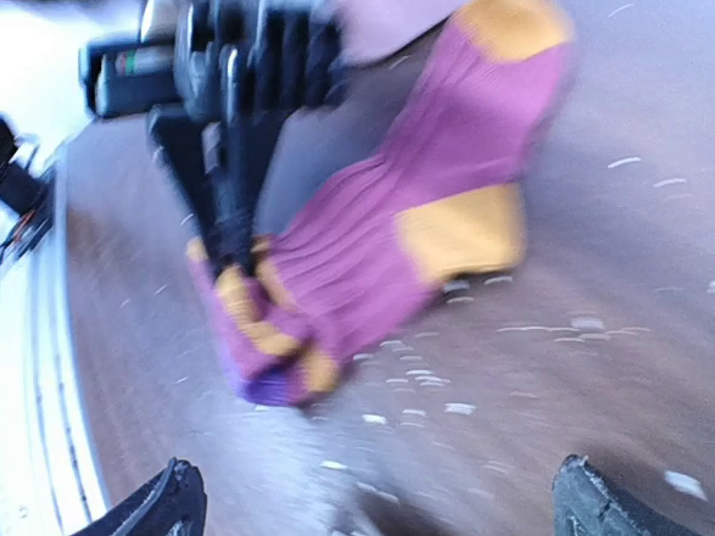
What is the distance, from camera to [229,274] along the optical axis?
16.3cm

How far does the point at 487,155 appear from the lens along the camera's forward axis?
0.580ft

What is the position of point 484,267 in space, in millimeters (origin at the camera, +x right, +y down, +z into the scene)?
(45, 0, 143)

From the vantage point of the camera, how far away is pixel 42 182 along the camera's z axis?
419 mm

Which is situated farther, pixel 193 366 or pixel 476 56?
pixel 476 56

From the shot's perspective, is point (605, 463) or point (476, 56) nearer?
point (605, 463)

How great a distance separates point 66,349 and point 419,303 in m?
0.248

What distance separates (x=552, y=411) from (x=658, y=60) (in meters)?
0.210

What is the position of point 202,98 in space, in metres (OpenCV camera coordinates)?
(-0.054, -0.059, 0.129)

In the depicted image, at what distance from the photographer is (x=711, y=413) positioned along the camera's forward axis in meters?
0.090

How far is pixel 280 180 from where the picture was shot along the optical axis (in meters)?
0.232

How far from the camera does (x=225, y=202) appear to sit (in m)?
0.156

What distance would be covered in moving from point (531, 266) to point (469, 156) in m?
0.063

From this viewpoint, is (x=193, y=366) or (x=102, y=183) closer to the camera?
(x=193, y=366)

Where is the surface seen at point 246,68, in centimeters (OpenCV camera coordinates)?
(-3.8, -6.8, 12.8)

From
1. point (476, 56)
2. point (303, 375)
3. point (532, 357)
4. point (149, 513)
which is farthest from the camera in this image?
point (476, 56)

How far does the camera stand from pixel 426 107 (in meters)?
0.208

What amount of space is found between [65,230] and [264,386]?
0.350 meters

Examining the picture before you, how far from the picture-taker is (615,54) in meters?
0.189

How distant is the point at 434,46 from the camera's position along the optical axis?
255 millimetres

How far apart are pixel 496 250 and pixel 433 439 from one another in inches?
2.74

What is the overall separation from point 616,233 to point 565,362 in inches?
2.22

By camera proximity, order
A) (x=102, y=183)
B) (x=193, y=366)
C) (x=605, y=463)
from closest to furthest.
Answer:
1. (x=605, y=463)
2. (x=193, y=366)
3. (x=102, y=183)
